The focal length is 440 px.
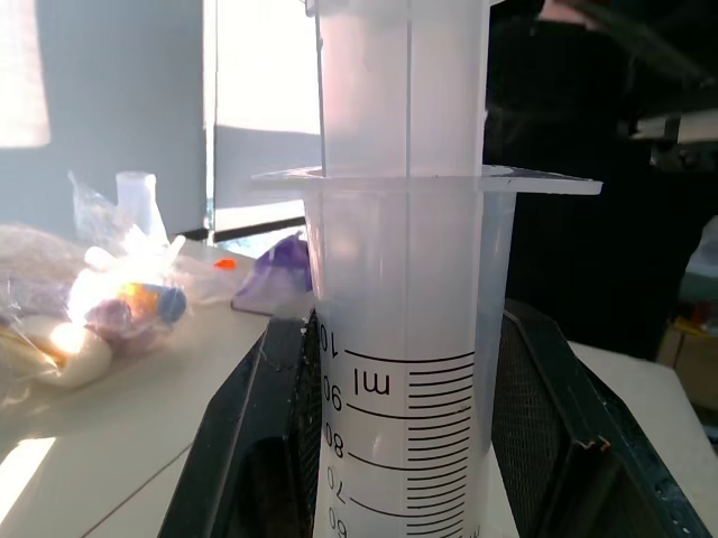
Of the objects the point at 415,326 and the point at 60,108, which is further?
the point at 60,108

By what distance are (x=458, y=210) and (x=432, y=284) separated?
0.042ft

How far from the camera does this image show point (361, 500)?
0.280 ft

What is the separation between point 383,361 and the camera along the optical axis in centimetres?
7.6

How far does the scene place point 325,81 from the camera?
73 mm

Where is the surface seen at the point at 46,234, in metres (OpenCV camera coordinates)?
(-0.324, -0.037, 0.456)

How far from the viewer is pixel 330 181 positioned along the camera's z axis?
0.074m

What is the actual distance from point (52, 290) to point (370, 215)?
414 millimetres

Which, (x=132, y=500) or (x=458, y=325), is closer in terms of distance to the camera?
(x=458, y=325)

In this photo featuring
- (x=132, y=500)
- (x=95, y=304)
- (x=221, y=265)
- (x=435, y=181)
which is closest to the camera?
(x=435, y=181)

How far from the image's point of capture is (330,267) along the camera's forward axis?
0.079m

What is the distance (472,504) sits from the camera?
0.090 meters

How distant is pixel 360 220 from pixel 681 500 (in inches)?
2.26

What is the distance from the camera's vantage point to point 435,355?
7.6cm

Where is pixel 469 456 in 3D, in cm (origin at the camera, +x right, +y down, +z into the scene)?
(2.1, 3.6, 8.4)

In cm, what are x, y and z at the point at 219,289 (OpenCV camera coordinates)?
(-17.3, 2.4, 55.4)

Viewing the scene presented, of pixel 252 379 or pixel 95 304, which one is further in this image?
pixel 95 304

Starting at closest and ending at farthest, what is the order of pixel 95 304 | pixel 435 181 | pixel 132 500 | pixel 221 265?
pixel 435 181, pixel 132 500, pixel 95 304, pixel 221 265

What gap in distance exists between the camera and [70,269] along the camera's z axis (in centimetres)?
40.9

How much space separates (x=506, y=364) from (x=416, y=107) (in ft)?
0.159

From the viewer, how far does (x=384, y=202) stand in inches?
2.77

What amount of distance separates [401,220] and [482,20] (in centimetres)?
3.3

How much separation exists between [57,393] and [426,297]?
0.390 metres
